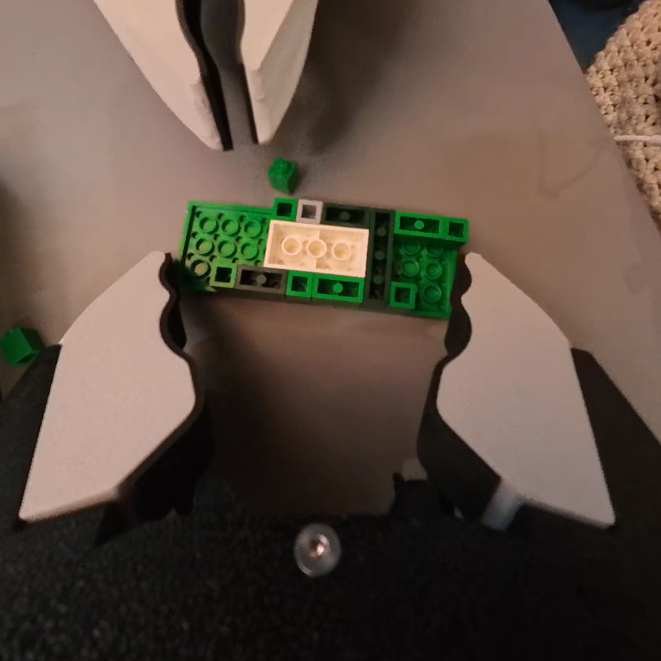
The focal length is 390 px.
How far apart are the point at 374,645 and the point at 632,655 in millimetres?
27

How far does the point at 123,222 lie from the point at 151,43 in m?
0.07

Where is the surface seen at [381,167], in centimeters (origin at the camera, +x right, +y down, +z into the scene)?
(1.9, -6.5, 14.5)

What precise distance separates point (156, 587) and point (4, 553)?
0.078ft

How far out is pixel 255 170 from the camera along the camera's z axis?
142mm

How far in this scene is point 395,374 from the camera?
0.14m

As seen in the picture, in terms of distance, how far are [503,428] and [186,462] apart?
0.06m

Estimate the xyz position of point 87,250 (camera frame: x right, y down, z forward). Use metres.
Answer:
(-0.089, -0.031, 0.136)

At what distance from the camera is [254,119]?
0.10 meters

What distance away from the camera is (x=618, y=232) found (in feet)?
0.48

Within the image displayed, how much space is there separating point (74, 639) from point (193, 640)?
1.3 cm

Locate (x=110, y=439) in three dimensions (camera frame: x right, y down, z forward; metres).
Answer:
(-0.038, 0.018, 0.068)

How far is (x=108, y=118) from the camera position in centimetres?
14.1

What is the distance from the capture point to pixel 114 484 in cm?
6.2

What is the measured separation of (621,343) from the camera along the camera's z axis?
14.2 centimetres

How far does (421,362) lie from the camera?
13.8 centimetres

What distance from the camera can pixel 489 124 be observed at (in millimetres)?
148

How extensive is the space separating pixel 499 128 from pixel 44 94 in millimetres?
184
